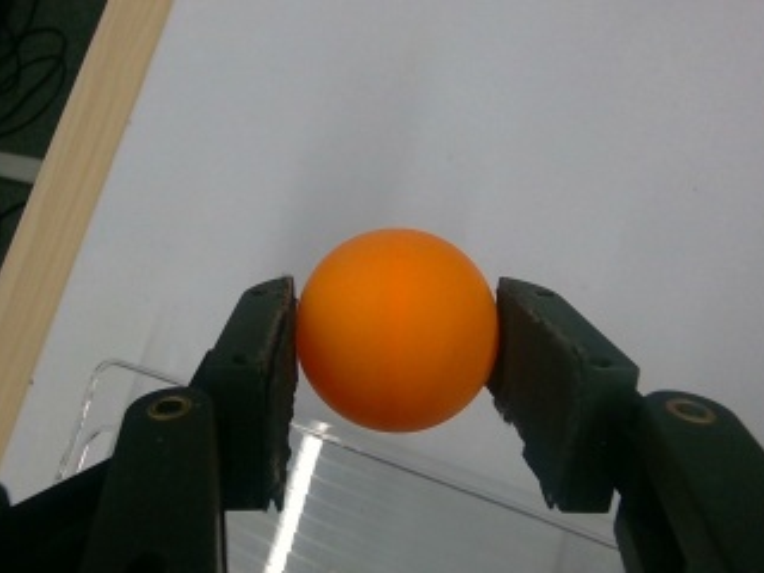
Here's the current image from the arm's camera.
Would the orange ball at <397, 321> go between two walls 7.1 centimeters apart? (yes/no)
yes
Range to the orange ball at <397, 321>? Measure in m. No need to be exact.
~0.08 meters
